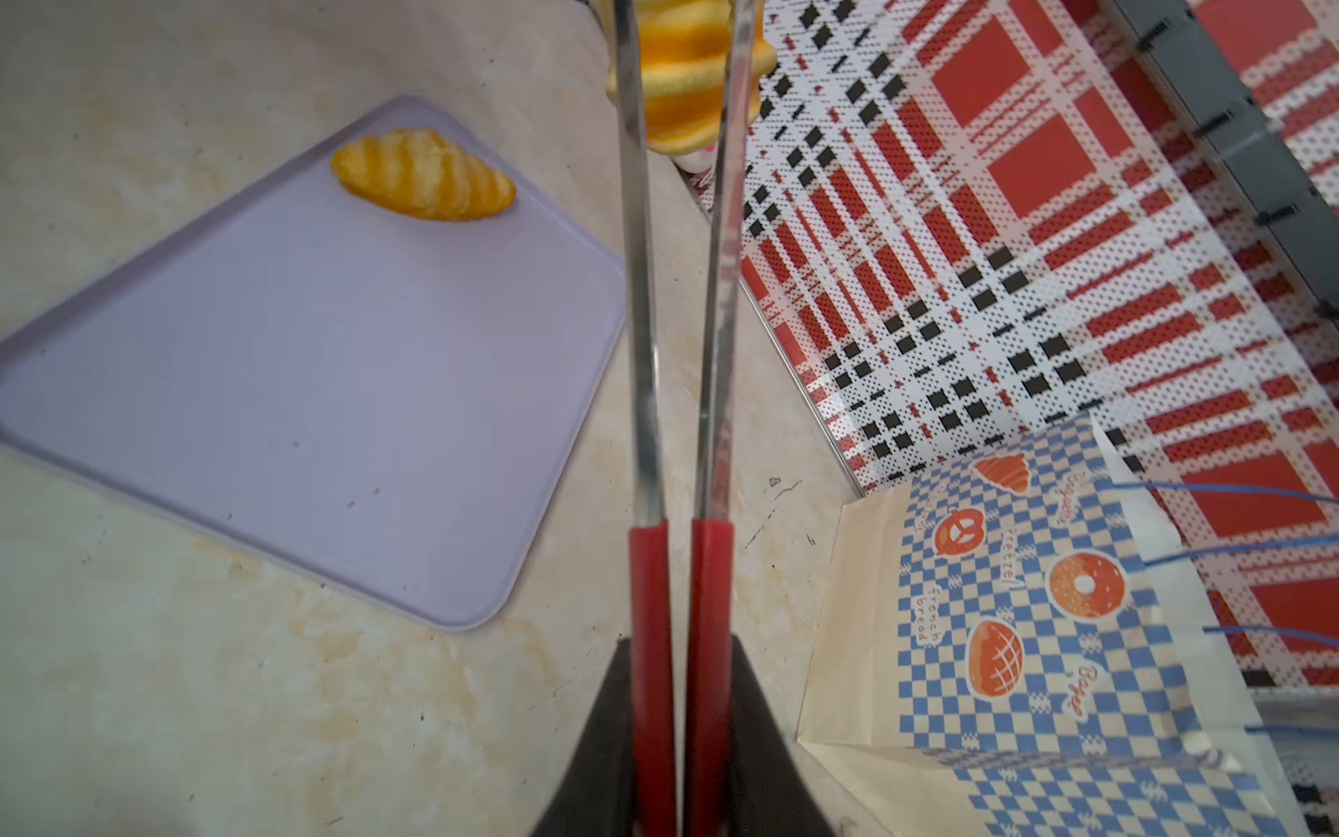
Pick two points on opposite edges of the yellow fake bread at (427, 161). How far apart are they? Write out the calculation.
Physical span ~ 6.5 cm
Edge pixels: (412, 215), (436, 132)
Apparent span = sqrt((436 - 412)**2 + (215 - 132)**2) = 86 px
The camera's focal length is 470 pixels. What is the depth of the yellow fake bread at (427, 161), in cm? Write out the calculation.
Depth = focal length * physical span / apparent span = 470 * 6.5 / 86 = 35.5 cm
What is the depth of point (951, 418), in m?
0.616
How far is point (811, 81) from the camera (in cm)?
61.3
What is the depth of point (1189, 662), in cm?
38.3
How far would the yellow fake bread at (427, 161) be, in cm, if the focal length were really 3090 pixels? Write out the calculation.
Depth = focal length * physical span / apparent span = 3090 * 6.5 / 86 = 233.5 cm
